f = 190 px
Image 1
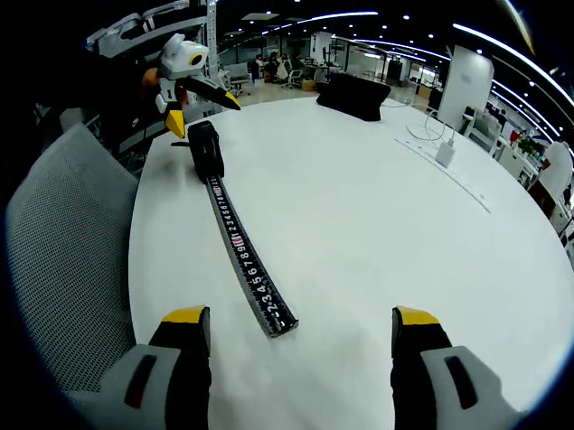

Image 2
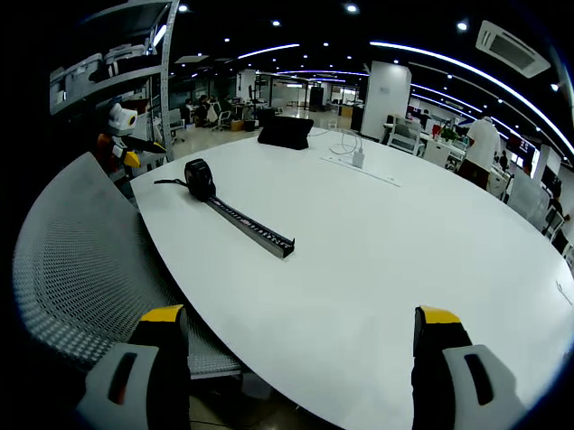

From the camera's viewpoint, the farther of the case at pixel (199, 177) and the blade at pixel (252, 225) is the case.
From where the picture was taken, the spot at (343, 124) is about 4.868 metres away.
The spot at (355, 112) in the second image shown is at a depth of 4.669 metres.
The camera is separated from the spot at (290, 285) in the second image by 0.245 metres.
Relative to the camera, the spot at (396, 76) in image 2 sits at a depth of 3.563 metres.
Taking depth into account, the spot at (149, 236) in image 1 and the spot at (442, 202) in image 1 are 0.459 metres apart.
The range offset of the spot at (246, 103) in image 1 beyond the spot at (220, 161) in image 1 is 2.811 metres.
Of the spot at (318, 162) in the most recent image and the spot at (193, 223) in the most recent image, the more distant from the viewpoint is the spot at (318, 162) in the most recent image.
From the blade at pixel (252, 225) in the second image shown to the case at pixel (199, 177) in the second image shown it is 0.172 metres.
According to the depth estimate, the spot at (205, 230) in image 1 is 0.219 metres from the camera.
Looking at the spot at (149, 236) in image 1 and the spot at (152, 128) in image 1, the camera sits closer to the spot at (149, 236) in image 1.
